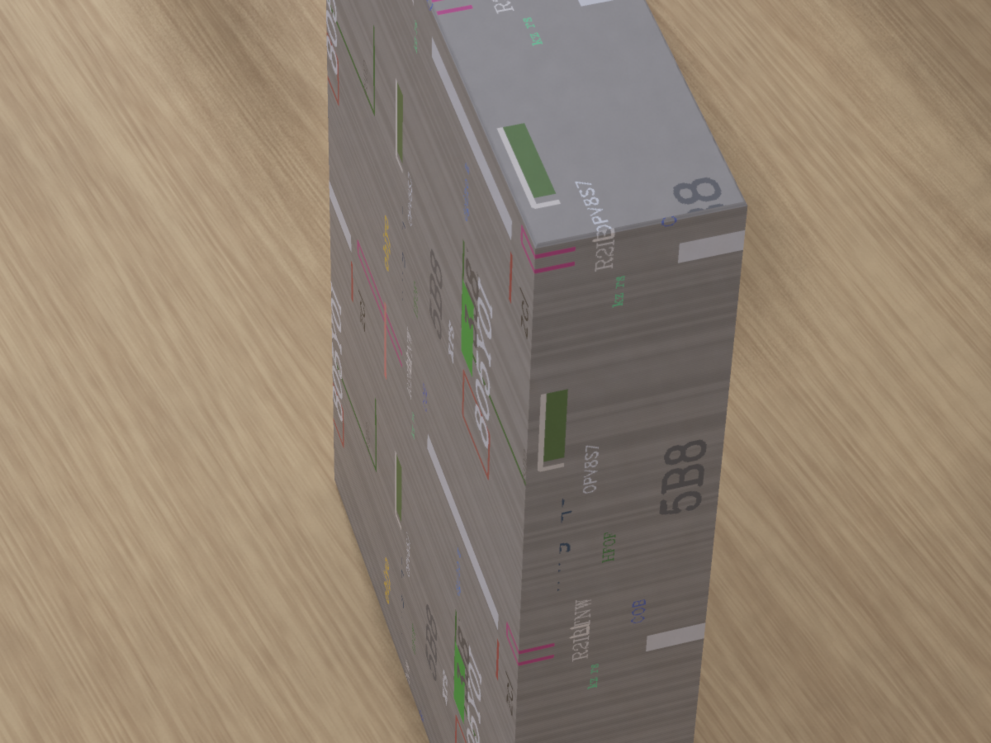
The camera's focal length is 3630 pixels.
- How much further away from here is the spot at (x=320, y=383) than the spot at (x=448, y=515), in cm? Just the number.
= 20.9
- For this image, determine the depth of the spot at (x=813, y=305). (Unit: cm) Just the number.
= 128.5
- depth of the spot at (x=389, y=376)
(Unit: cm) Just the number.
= 109.0
